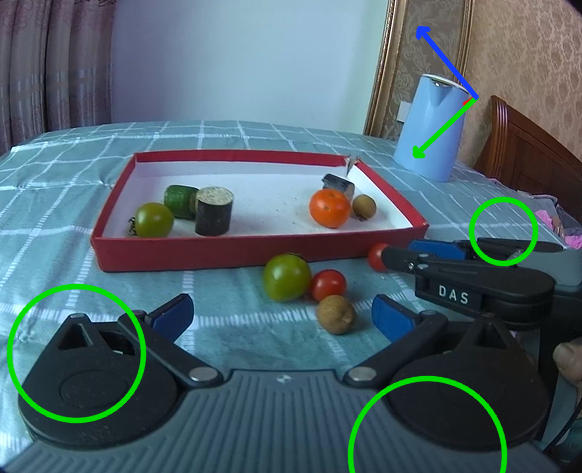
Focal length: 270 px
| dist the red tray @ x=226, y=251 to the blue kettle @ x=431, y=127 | 523 millimeters |
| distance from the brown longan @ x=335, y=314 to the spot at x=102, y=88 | 1424 millimeters |
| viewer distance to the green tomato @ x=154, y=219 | 205 millimeters |
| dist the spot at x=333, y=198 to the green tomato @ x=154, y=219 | 175 millimeters |
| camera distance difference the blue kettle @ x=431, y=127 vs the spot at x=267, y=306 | 306 millimeters |
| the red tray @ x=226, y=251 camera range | 198 millimeters |
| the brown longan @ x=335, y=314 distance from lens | 165 millimeters |
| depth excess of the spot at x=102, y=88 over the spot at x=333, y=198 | 688 millimeters |
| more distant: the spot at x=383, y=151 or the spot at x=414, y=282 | the spot at x=383, y=151 |
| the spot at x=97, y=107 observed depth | 988 millimeters |
